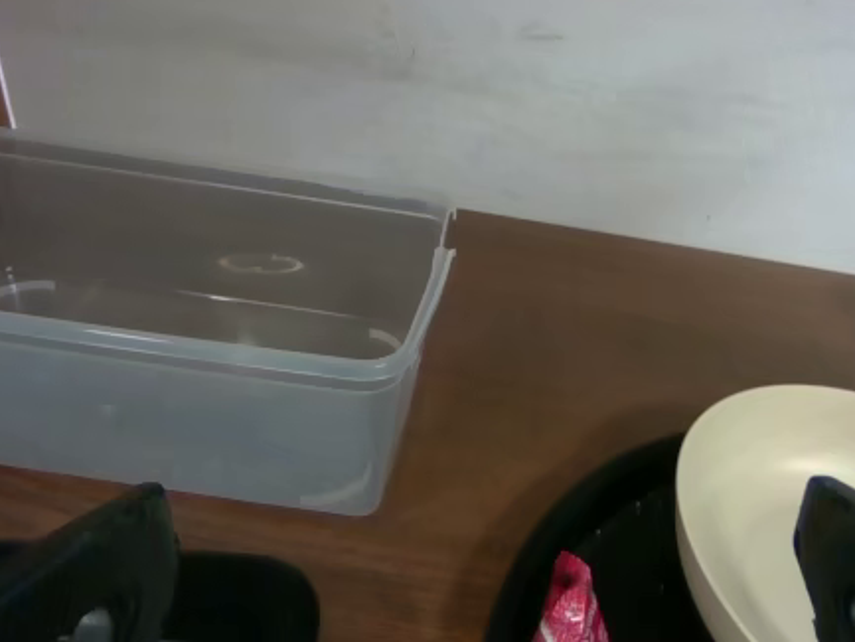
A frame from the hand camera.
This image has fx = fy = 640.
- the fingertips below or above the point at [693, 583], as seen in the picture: above
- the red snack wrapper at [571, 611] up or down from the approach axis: down
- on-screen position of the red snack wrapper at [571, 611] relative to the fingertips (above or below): below
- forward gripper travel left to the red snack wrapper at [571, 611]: 3.6 in
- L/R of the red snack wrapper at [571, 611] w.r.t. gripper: right
